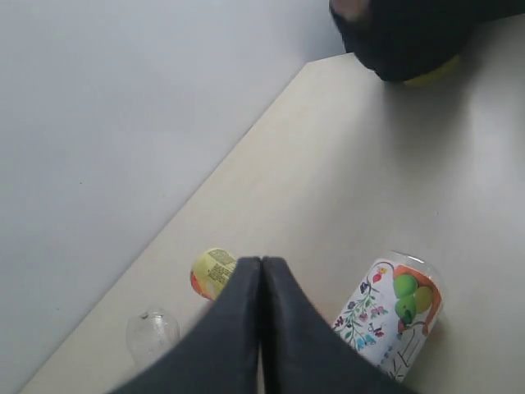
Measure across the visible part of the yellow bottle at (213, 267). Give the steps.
Real size ≈ 6.3 cm
Edge pixels: (198, 294), (223, 250)
Apparent size = √((223 − 198)² + (294 − 250)²) = 51 px
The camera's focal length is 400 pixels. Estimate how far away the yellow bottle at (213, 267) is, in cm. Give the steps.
Depth = focal length × real size ÷ apparent size = 400 × 6.3 ÷ 51 = 49.4 cm
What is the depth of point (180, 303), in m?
0.56
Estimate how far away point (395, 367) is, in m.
0.33
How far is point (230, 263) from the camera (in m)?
0.49
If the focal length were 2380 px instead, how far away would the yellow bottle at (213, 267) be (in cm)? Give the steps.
Depth = focal length × real size ÷ apparent size = 2380 × 6.3 ÷ 51 = 294.0 cm
